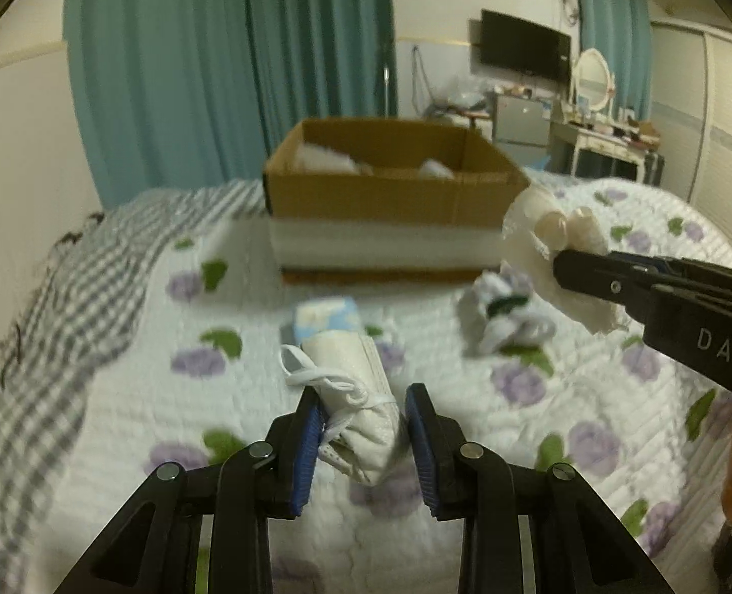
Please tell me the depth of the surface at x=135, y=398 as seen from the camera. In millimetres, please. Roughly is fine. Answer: 170
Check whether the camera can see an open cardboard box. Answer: Yes.
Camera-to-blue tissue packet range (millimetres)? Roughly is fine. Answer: 235
